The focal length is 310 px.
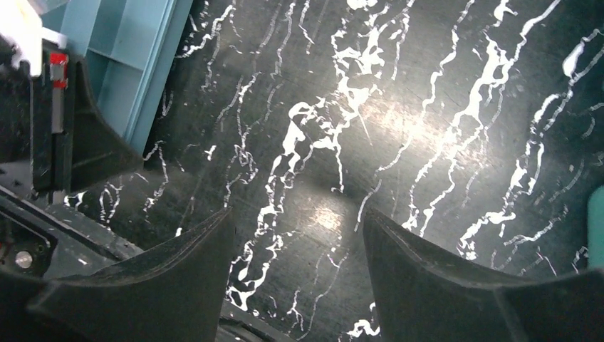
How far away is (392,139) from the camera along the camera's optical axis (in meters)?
0.276

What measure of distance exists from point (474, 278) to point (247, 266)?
0.271 metres

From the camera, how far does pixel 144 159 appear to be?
0.321 m

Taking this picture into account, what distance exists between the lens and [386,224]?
11.7 cm

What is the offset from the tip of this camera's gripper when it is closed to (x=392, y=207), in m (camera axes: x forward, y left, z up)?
(0.133, -0.084, -0.011)

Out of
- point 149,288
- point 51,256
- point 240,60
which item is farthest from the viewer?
point 51,256

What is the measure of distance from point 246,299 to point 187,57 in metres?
0.250

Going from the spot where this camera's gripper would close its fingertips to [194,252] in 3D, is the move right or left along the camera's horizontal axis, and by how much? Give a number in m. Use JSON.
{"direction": "left", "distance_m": 0.031}

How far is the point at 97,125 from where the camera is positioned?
0.231 metres

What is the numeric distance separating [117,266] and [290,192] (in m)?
0.220

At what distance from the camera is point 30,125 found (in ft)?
0.583

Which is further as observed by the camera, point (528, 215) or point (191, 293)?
point (528, 215)

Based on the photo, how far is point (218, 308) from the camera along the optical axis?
12.0cm

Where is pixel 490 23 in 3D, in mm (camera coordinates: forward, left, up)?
(254, -156, 126)

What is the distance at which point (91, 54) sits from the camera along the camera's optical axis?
0.303 meters

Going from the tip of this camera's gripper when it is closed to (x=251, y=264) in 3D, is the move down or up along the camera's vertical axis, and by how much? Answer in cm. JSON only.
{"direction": "down", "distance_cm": 7.2}

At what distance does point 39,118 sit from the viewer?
17.9 centimetres

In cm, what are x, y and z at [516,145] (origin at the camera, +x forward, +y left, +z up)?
(25.9, -18.1, 2.4)

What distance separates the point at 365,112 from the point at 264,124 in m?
0.095

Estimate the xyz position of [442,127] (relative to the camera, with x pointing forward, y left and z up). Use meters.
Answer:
(0.268, -0.122, 0.040)

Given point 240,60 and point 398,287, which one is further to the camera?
point 240,60

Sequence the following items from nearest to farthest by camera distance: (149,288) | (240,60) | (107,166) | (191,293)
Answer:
(149,288)
(191,293)
(107,166)
(240,60)

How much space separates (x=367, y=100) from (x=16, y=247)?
43.0 centimetres

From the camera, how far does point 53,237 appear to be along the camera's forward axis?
0.353 meters

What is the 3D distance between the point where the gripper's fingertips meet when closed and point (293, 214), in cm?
15.1

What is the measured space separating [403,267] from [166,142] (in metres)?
0.287

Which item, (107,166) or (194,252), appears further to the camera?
(107,166)
